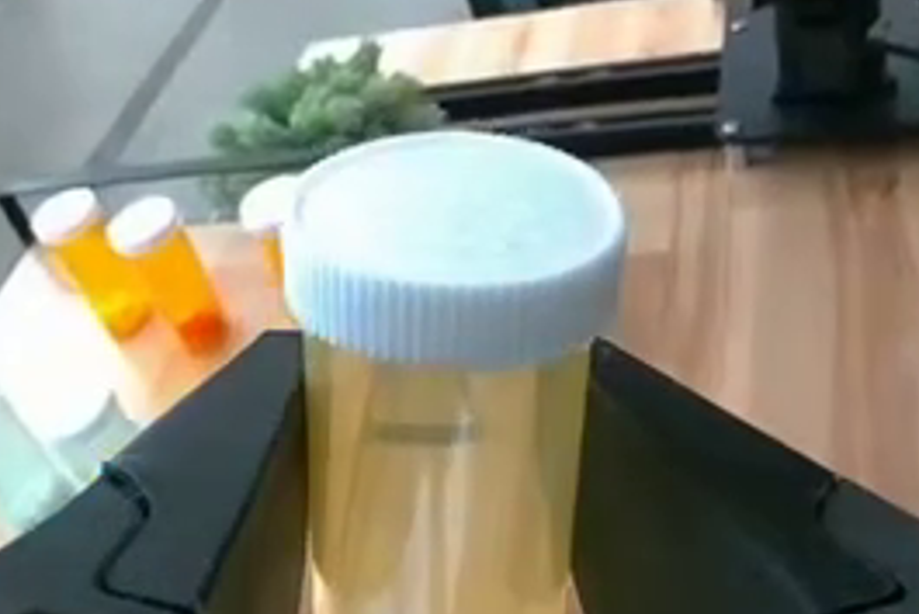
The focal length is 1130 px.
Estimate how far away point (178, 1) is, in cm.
322.3
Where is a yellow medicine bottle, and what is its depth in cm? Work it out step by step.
Position in the image: (67, 220)
Opposite edges: (54, 195), (126, 333)
Size in the image = √((126 − 54)² + (333 − 195)²) = 156 px
Physical size ≈ 6.4 cm
Distance from the camera = focal length × physical size ÷ size in the image = 1130 × 6.4 ÷ 156 = 46.4 cm
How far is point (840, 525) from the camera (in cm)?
6.9
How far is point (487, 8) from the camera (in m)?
2.16
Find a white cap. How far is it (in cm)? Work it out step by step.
Position in the image: (452, 237)
Opposite edges: (286, 251), (622, 251)
Size in the image = 622 − 286 = 336 px
Physical size ≈ 2.6 cm
Distance from the camera = focal length × physical size ÷ size in the image = 1130 × 2.6 ÷ 336 = 8.7 cm
